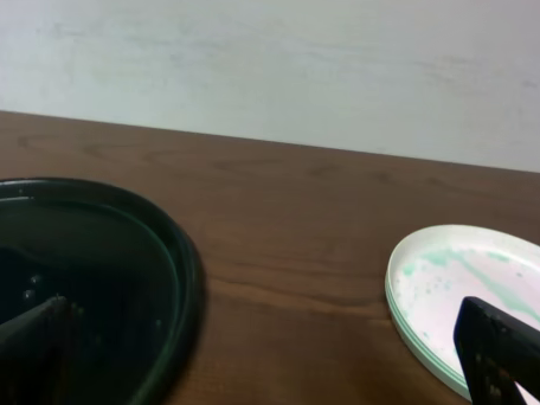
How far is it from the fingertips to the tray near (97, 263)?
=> 11.5 in away.
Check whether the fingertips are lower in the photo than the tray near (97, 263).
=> Yes.
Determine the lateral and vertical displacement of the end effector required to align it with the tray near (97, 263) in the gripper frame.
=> Move the gripper 5.8 in to the left and 5.2 in down.
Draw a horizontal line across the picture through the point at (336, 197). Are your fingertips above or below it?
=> The fingertips appear below the point at (336, 197) in the picture.
